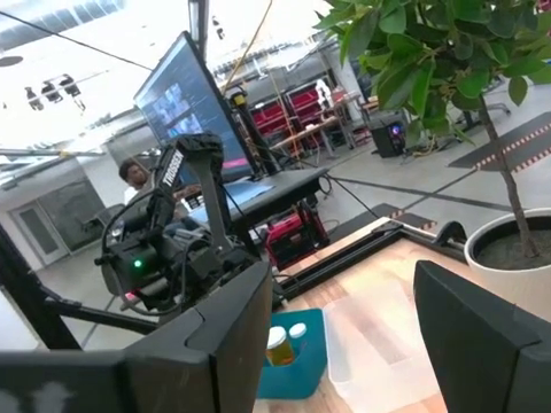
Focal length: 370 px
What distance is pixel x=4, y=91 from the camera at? 4.39 m
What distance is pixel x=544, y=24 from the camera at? 0.29 m
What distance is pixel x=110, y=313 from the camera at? 0.80 m
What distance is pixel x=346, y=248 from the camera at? 0.92 m
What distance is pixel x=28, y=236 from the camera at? 4.79 m
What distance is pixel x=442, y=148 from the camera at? 4.96 m
